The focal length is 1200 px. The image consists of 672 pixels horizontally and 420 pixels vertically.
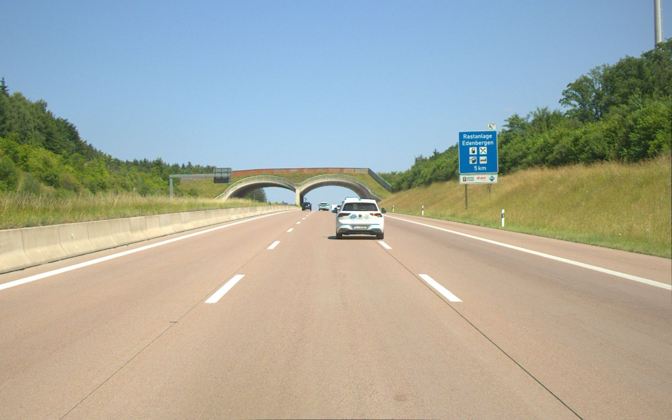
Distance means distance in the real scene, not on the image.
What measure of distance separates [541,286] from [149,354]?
1026 cm

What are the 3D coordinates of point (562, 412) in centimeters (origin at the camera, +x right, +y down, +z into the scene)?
(164, 146, 856)

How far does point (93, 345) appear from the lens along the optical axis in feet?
39.3

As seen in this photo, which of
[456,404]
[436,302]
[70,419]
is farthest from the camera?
[436,302]

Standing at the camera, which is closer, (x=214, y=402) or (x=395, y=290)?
(x=214, y=402)

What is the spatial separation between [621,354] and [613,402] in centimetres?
261

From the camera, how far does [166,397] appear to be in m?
8.97

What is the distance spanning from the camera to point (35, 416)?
26.8 feet

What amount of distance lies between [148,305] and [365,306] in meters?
2.97

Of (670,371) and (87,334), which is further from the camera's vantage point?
(87,334)

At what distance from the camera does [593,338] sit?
12900 mm

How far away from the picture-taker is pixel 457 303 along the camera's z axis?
666 inches

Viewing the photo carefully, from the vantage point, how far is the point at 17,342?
12172 millimetres

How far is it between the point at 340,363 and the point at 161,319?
4296mm

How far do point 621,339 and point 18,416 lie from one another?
22.6 ft

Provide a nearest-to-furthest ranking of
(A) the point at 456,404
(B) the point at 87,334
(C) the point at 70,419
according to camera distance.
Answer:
(C) the point at 70,419
(A) the point at 456,404
(B) the point at 87,334

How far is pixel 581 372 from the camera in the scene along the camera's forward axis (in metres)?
10.4

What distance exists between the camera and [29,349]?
11659mm

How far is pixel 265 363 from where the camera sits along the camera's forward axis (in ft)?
35.5

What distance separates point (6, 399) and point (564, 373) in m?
4.64

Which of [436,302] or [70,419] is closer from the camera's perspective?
[70,419]

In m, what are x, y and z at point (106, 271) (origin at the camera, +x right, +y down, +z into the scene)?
(-4.43, 1.27, 23.42)

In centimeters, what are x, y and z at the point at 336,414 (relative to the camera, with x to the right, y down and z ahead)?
(2, 144, 836)
